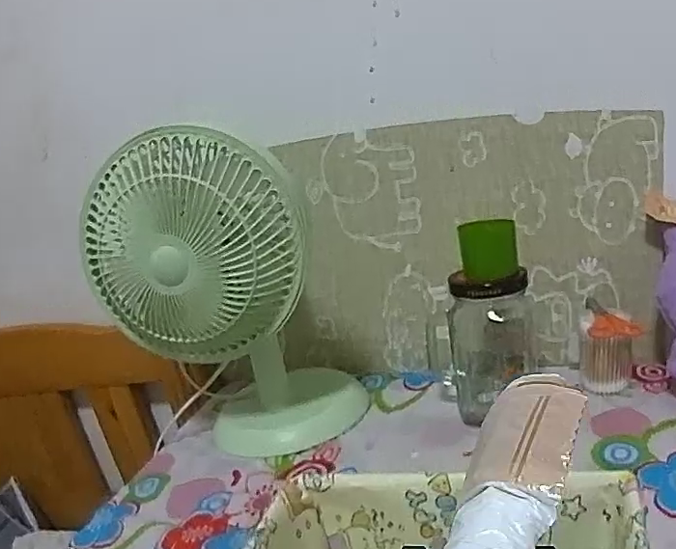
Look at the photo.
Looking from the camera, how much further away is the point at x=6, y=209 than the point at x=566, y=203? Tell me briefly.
By about 23.9 centimeters.
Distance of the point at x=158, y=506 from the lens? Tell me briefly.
Maybe 51.0 centimeters.
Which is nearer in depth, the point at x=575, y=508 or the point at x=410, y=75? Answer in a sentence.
The point at x=575, y=508 is closer.
